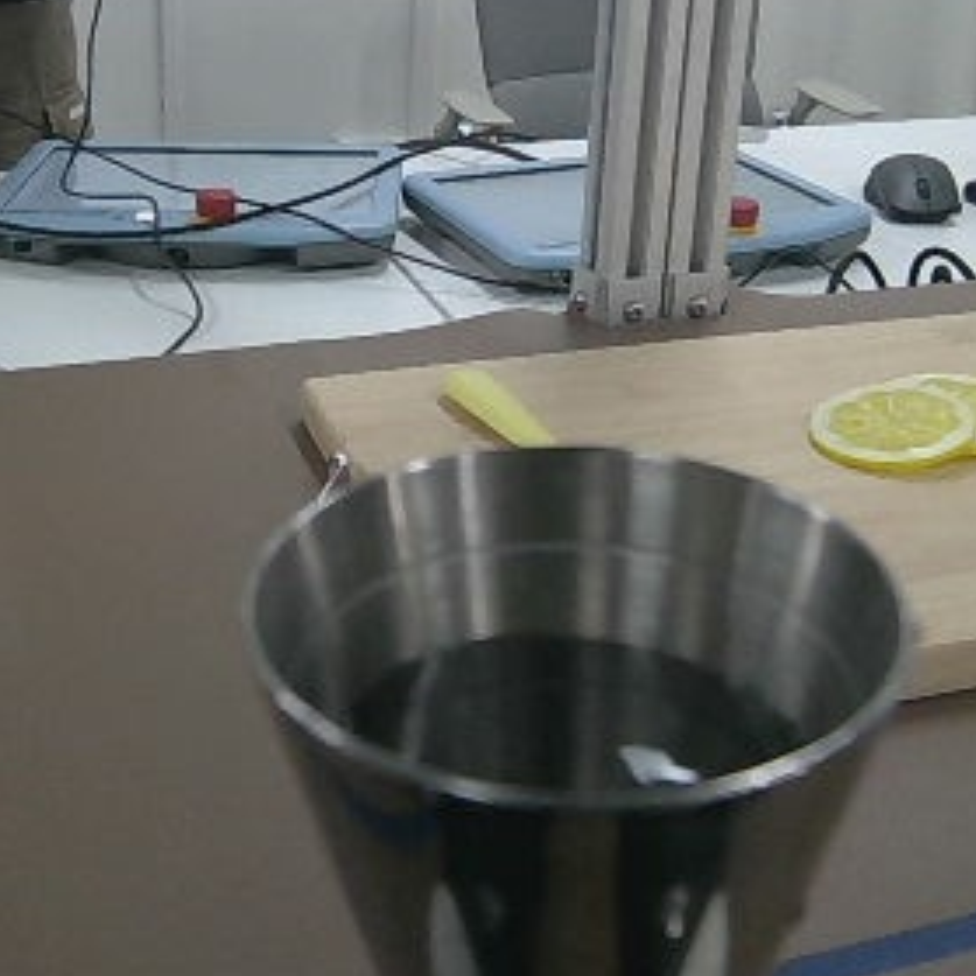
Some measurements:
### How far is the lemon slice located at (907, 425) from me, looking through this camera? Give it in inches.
23.2 inches

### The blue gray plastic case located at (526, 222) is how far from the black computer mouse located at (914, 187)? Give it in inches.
13.7 inches

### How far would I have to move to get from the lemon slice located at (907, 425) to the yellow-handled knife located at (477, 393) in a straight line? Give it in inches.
6.2 inches

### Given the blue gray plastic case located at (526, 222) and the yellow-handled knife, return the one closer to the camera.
The yellow-handled knife

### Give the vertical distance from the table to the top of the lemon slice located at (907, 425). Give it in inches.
1.2 inches

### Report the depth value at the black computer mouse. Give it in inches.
50.9 inches

